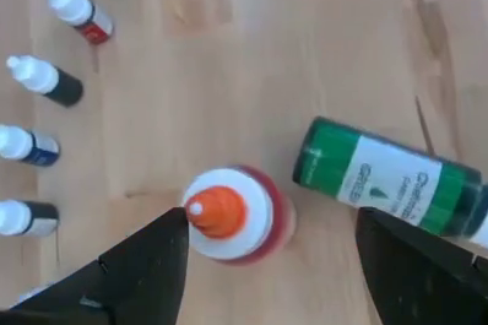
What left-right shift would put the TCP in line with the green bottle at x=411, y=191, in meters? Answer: right by 0.059
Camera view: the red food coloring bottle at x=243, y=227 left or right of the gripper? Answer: left
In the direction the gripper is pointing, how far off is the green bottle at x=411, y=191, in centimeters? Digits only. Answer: 5.6
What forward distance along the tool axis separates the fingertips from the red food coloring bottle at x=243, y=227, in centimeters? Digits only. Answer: 0.6
